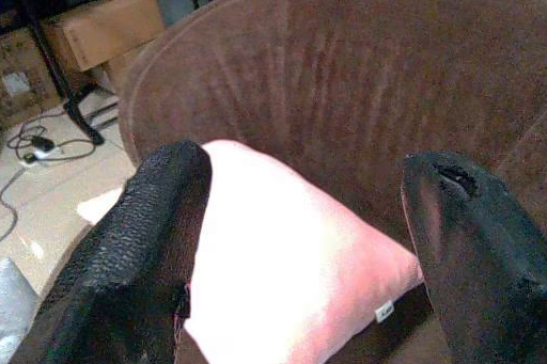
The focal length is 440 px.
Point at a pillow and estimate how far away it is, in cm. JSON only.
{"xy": [293, 275], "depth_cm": 45.2}
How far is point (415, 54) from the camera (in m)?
0.545
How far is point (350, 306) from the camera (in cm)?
44.8
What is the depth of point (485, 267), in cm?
6.7
